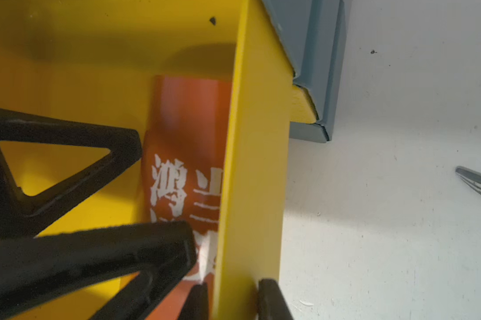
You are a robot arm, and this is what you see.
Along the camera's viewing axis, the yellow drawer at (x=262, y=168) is 96 mm out.
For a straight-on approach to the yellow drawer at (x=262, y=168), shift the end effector 13 mm to the right and 32 mm up.
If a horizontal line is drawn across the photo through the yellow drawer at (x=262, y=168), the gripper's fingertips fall below it.
